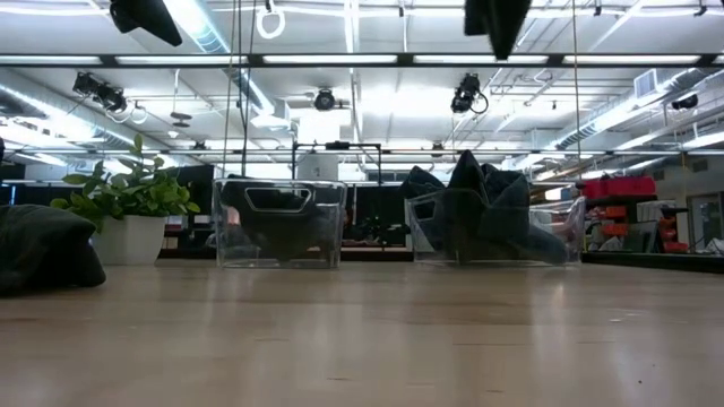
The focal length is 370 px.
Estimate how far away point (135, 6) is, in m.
0.39
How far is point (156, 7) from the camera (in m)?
0.41
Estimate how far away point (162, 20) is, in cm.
40.9
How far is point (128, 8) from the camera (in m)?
0.40
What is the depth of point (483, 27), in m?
0.40
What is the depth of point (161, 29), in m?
0.41
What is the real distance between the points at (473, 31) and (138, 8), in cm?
36.2
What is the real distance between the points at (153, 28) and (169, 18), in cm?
2.3
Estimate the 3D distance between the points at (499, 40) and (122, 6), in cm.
40.5
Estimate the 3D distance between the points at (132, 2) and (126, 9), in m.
0.03
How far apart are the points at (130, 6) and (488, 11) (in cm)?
36.5
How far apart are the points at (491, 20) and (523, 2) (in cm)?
4.1
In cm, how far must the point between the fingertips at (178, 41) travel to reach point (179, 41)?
0.2
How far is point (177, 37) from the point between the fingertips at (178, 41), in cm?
0.6
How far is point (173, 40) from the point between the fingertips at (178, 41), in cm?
0.7
